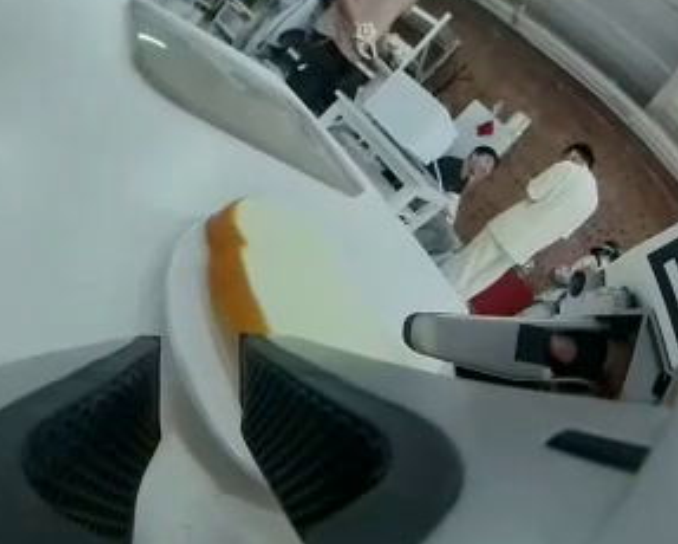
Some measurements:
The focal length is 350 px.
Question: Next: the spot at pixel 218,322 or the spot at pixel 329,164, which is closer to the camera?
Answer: The spot at pixel 218,322

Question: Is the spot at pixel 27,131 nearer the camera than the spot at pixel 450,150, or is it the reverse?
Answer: The spot at pixel 27,131

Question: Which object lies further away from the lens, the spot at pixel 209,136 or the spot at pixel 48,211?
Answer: The spot at pixel 209,136

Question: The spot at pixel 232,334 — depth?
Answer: About 0.153 m

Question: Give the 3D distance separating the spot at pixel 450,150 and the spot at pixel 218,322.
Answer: About 3.554 m

